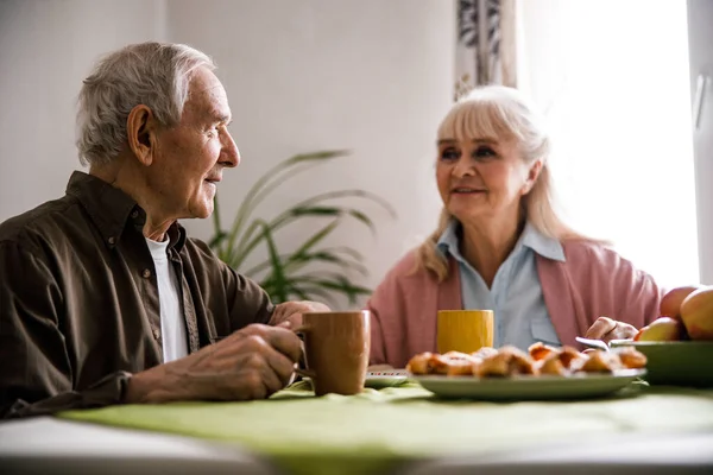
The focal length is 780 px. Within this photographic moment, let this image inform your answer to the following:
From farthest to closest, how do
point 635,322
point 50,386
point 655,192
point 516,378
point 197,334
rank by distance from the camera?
point 655,192 > point 635,322 > point 197,334 > point 50,386 > point 516,378

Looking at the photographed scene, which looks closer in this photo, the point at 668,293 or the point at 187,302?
the point at 668,293

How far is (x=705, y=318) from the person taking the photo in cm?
109

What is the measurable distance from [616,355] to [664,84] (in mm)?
2604

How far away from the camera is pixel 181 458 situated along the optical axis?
1.94 feet

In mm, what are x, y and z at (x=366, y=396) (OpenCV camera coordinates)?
(14, 216, 1064)

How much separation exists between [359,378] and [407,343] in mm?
1507

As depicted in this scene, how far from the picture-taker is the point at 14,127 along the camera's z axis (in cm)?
242

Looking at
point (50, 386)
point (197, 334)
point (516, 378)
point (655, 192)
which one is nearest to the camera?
point (516, 378)

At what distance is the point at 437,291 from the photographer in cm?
261

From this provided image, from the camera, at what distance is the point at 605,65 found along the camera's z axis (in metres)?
3.43

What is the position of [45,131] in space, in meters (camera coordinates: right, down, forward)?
(-1.04, -0.36, 2.61)

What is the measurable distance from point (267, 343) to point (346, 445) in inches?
20.3

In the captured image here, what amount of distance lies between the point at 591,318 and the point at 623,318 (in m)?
0.10

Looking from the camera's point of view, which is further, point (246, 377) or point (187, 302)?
point (187, 302)

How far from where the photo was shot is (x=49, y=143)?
263 centimetres

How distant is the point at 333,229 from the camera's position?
12.0 ft

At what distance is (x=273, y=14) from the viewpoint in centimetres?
381

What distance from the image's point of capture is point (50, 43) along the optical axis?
2650 mm

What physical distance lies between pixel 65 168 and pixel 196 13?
4.74 feet

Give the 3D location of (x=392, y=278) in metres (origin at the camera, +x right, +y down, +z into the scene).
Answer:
(0.13, 0.14, 2.71)

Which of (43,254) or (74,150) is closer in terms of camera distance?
(43,254)

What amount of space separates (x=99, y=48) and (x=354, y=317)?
2354mm
